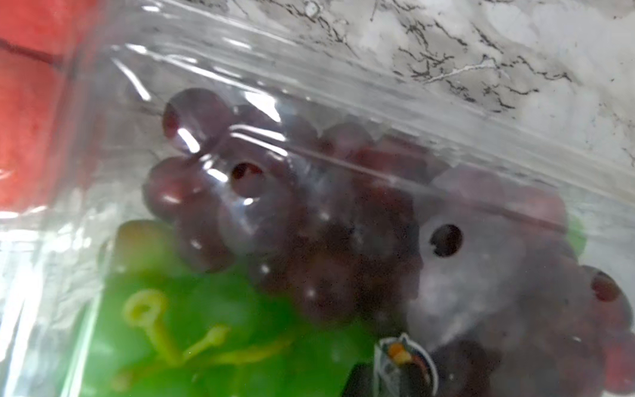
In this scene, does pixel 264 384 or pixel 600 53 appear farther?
pixel 600 53

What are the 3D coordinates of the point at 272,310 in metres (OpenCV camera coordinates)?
(-0.010, 0.025, 0.102)

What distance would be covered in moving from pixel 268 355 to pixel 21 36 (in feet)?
0.316

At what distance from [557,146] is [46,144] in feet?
0.603

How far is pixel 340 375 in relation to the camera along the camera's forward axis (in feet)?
0.339

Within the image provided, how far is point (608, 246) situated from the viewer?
173mm

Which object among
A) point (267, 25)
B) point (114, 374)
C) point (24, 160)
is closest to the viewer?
point (114, 374)

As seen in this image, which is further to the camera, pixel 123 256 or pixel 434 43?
pixel 434 43

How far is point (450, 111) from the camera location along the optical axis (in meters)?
0.159

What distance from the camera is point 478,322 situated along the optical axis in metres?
0.100

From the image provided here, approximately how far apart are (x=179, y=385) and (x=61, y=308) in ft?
0.269

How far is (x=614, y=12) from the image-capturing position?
0.515ft

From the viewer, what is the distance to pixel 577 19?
0.156m

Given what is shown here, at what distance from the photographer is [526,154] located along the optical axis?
0.163 m

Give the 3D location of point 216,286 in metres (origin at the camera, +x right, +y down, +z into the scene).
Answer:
(-0.022, 0.018, 0.099)

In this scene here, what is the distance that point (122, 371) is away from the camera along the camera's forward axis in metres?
0.096

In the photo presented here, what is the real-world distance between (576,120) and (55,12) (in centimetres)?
19.1
